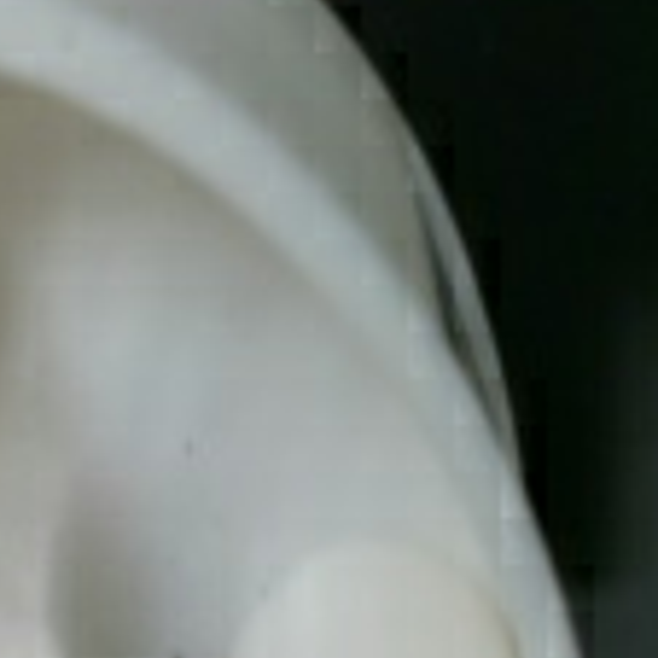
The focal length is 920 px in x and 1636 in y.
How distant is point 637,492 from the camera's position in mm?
94

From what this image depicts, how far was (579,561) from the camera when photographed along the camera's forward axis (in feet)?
0.315

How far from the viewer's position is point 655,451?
0.093 m

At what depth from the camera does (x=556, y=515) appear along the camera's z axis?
9.5 centimetres

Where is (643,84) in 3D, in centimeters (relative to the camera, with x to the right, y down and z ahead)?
(2.9, -1.3, 8.5)

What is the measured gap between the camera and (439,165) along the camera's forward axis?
86mm

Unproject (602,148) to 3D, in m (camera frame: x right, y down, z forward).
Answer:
(0.026, -0.010, 0.086)

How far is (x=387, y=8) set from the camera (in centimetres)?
8.3

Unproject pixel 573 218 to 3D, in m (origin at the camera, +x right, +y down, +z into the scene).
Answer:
(0.023, -0.006, 0.087)

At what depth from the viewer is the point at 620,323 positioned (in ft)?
0.295

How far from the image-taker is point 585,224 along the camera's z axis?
8.8 cm

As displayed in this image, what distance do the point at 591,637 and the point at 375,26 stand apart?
4.4 centimetres

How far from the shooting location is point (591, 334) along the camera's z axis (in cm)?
9.0
